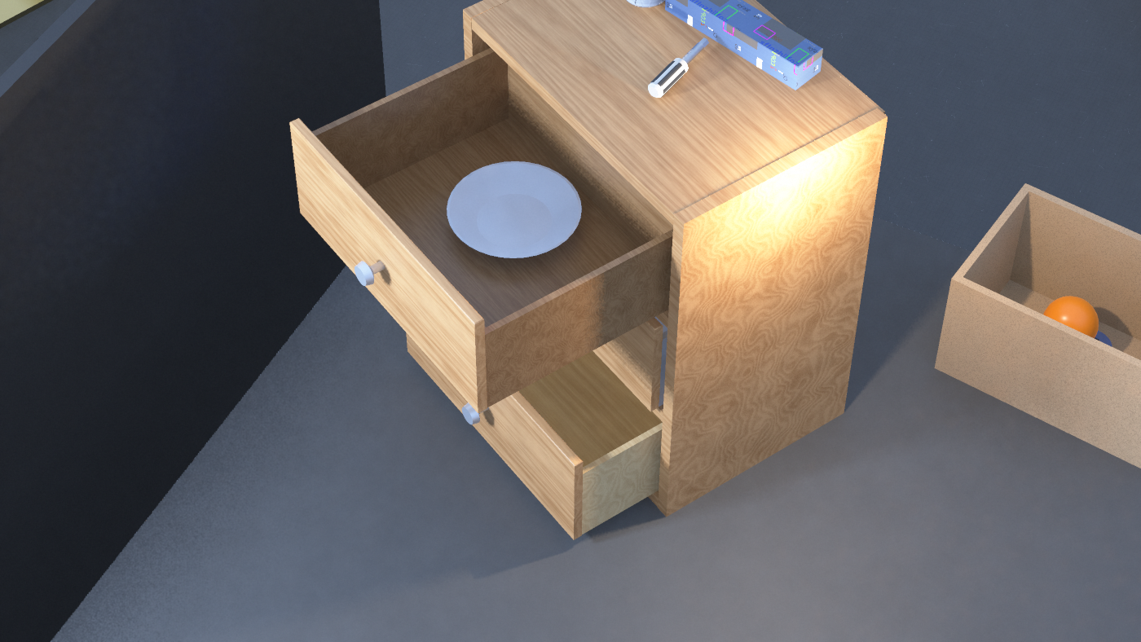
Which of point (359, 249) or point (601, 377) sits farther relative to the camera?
point (601, 377)

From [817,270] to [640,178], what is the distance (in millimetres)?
295

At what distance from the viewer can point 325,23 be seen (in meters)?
3.222

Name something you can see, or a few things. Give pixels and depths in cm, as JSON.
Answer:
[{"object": "plate", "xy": [513, 209], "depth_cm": 267.3}]

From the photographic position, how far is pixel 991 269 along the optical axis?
296.9 centimetres

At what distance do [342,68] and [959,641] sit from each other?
4.047ft

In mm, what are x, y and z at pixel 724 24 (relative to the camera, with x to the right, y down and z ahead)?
(173, -331, 2600)

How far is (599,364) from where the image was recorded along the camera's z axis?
295.9 centimetres

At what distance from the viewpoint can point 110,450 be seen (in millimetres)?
3087

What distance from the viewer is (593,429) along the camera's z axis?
2.889 m

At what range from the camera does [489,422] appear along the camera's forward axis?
2.840 metres

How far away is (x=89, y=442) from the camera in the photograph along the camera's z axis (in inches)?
119.13

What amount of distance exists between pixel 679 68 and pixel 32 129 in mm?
736

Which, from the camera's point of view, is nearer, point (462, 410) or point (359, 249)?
point (359, 249)

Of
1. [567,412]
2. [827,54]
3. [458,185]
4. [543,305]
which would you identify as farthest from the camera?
[827,54]

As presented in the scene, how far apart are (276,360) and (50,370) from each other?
11.43 inches

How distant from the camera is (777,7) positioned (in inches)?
173.89

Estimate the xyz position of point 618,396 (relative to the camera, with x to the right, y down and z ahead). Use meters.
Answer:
(0.061, 0.095, 2.925)
